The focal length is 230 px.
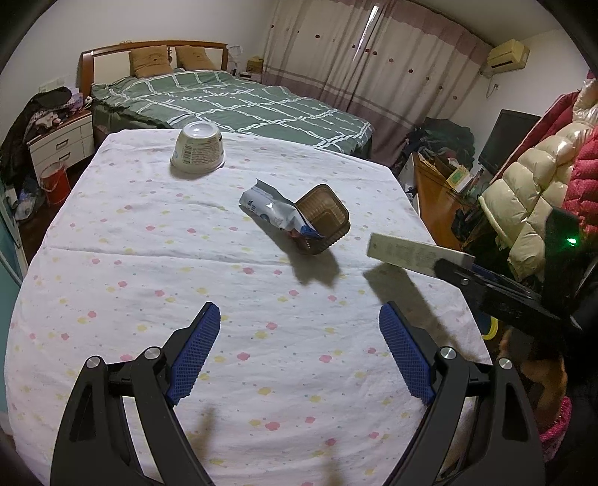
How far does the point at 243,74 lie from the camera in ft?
8.721

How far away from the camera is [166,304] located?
0.175 metres

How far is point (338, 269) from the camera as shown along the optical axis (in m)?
0.267

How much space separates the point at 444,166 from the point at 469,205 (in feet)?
1.518

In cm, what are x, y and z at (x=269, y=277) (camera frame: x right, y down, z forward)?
(-2.8, 3.2, 23.0)

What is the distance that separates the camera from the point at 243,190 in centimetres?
32.0

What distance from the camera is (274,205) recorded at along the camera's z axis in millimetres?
274

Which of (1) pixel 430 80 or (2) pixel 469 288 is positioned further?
(1) pixel 430 80

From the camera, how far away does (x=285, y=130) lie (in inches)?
41.30

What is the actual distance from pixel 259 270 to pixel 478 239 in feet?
2.902

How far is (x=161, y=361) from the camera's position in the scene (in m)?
0.066

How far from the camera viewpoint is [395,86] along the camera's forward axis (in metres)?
2.208

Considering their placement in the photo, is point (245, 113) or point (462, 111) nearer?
point (245, 113)

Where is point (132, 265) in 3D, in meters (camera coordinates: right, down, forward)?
(-0.163, 0.019, 0.186)

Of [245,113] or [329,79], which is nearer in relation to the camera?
[245,113]

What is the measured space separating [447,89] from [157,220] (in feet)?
11.056

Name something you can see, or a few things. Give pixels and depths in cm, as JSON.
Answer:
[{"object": "desk", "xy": [150, 269], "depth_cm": 19.1}]

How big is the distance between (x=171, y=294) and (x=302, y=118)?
4.846 feet
